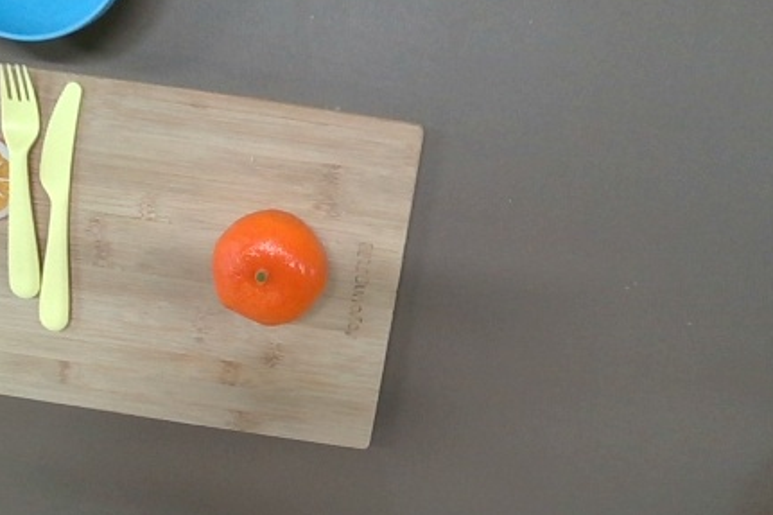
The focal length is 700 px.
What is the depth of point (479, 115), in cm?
46.7
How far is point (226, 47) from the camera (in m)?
0.462
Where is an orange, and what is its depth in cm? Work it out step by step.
Pixel: (271, 268)
Opposite edges: (212, 267), (327, 267)
Size in pixels = 327 − 212 = 115 px
Actual size ≈ 7.2 cm
Distance = focal length × actual size ÷ size in pixels = 700 × 7.2 ÷ 115 = 43.8 cm
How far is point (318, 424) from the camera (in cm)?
51.0
